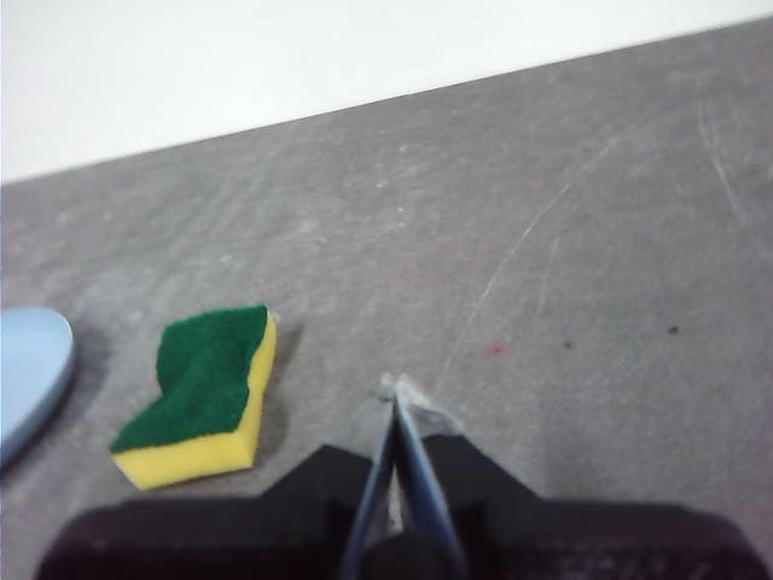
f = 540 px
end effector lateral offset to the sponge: Left: 3.8 inches.
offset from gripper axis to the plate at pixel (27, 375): Left: 10.1 inches / down: 4.8 inches.
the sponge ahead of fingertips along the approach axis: 5.0 inches.
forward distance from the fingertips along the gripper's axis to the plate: 8.6 inches.
